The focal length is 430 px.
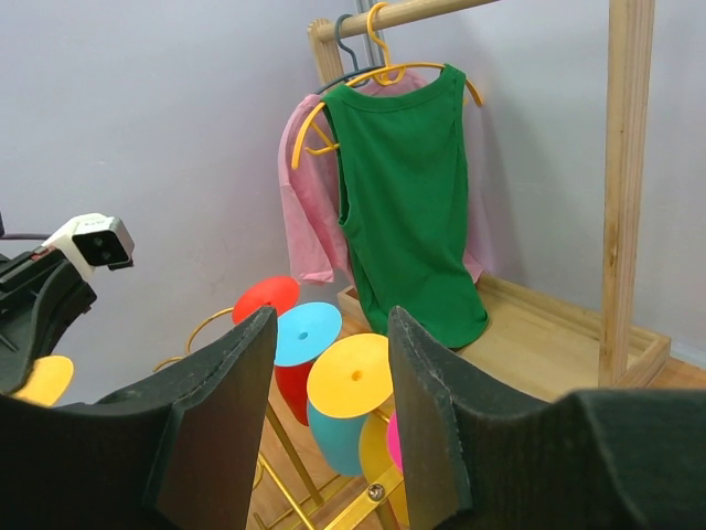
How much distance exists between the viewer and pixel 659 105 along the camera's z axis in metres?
0.550

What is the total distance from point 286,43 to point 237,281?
1.579 ft

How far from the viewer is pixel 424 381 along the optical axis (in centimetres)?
8.5

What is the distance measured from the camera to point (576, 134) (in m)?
0.656

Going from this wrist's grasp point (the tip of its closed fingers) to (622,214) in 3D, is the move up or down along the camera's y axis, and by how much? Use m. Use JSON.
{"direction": "up", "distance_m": 0.070}

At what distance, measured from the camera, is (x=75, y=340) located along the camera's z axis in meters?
0.770

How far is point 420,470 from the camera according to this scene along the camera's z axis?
0.087 m

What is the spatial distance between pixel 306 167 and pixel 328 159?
0.037 meters

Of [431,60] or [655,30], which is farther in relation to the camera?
[431,60]

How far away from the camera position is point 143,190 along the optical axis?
2.491ft

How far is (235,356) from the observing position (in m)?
0.099

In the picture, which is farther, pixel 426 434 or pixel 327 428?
pixel 327 428

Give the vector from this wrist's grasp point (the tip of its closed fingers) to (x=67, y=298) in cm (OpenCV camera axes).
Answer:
(-24.2, 1.3, 22.6)

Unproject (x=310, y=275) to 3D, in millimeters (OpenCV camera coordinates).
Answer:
(-68, 23, 753)

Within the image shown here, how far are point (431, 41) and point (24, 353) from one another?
798mm

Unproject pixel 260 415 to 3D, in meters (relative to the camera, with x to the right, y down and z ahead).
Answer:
(-0.026, 0.044, 0.123)

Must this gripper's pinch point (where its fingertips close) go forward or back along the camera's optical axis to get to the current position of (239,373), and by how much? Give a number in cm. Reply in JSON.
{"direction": "back", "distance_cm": 4.9}

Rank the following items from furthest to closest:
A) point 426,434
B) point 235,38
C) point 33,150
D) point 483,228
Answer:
1. point 483,228
2. point 235,38
3. point 33,150
4. point 426,434

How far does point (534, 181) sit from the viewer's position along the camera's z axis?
0.761 metres

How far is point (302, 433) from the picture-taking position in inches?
28.08

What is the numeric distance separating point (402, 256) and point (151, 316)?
1.630 ft

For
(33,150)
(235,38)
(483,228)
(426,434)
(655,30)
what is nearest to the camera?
(426,434)

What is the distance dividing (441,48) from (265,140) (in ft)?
1.243

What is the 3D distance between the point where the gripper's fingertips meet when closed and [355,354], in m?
0.185

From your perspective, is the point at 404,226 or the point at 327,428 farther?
the point at 404,226

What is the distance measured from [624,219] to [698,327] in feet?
1.043

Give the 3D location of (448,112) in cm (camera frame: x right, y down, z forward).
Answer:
(16.7, -25.3, 72.2)
